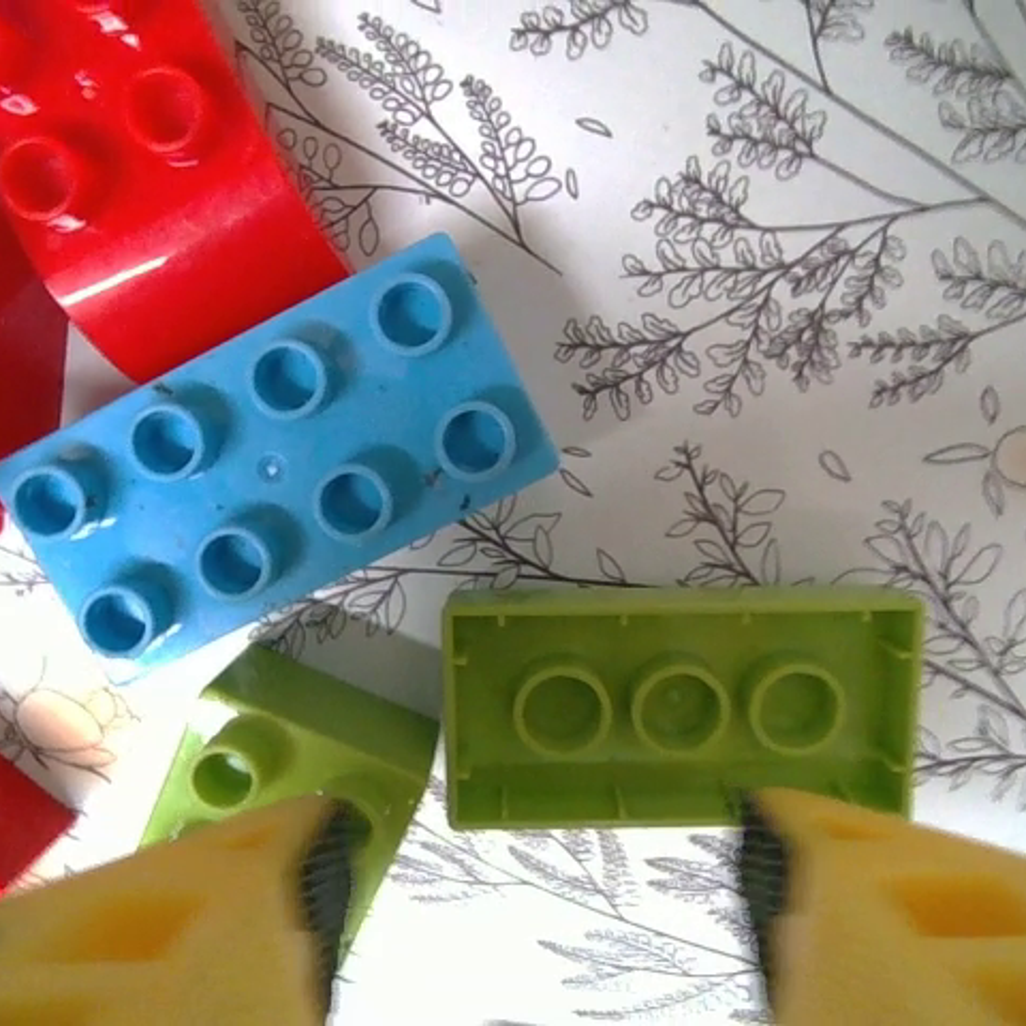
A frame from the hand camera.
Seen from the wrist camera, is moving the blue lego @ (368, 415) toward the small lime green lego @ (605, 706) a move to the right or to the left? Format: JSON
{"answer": "right"}
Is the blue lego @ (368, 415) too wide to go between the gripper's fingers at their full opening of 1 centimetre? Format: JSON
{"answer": true}
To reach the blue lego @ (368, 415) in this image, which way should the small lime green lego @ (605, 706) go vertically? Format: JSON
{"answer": "up"}
